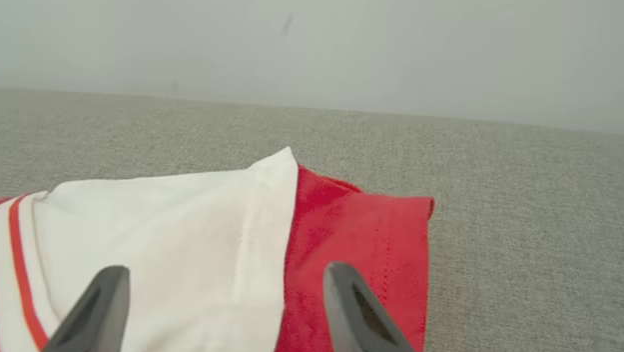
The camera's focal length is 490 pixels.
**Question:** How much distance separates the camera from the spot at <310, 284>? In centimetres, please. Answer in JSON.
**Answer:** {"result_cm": 16.9}

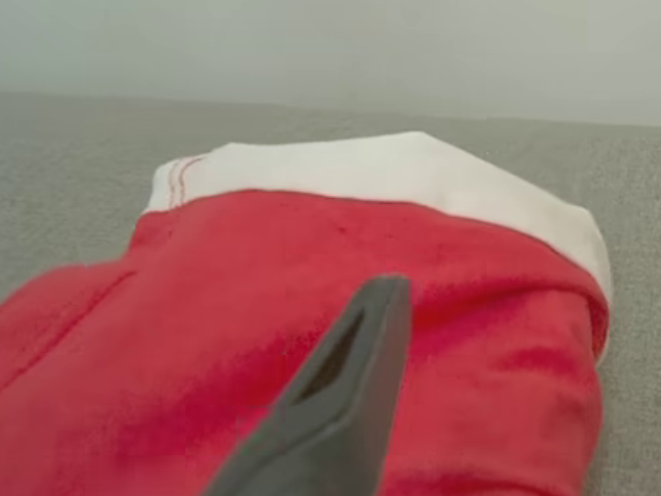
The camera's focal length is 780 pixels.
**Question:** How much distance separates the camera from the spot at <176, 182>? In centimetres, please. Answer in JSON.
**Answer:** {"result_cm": 23.9}

